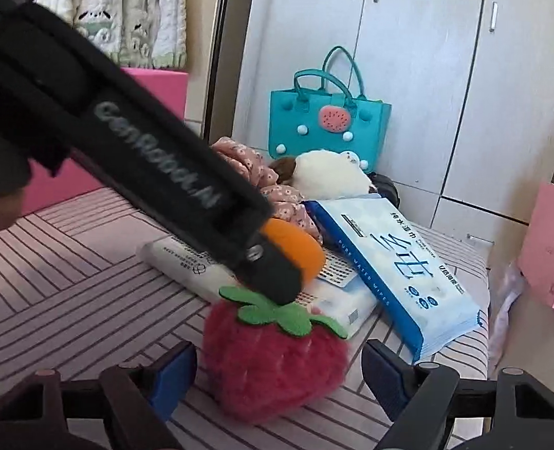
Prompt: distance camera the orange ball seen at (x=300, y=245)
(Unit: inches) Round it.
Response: 7 inches

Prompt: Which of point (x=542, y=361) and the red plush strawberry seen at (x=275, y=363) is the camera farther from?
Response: Point (x=542, y=361)

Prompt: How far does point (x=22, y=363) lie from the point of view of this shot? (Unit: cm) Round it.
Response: 14 centimeters

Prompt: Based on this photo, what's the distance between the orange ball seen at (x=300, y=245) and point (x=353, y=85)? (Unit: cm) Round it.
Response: 102 centimeters

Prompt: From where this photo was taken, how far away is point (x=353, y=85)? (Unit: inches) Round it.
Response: 43 inches

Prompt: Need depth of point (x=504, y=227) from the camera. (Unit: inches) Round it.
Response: 42 inches

